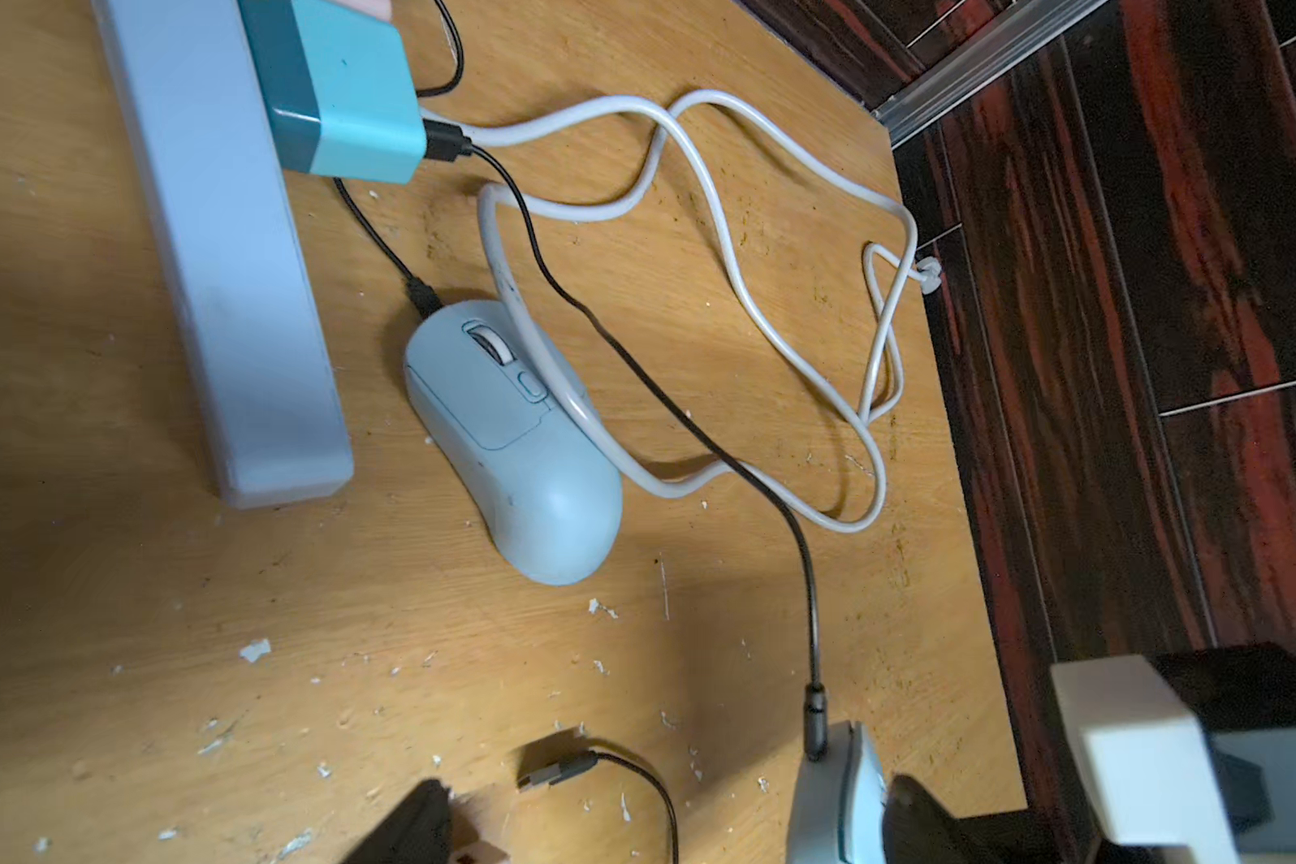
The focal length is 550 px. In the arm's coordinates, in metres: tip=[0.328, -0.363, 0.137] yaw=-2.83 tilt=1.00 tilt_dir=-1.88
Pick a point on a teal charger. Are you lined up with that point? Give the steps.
Teal charger: pixel (338, 92)
Spot straight below the gripper: (410, 737)
Gap right in the picture ≈ -0.057 m
Gap up in the picture ≈ 0.182 m
Picture right, in the arm's axes = (cos(yaw), sin(yaw)) = (cos(-2.83), sin(-2.83)) = (-0.952, -0.307)
Picture up, in the arm's axes = (-sin(yaw), cos(yaw)) = (0.307, -0.952)
Move = gap right * picture right + gap up * picture up = -0.057 * (-0.952, -0.307) + 0.182 * (0.307, -0.952) = (0.110, -0.156) m
Target = tip + move = (0.328, -0.363) + (0.110, -0.156) = (0.438, -0.519) m
Length of the move = sqrt(0.110^2 + (-0.156)^2) = 0.191 m
Lined up (within 0.02 m)? 0.191 >= 0.02, so no
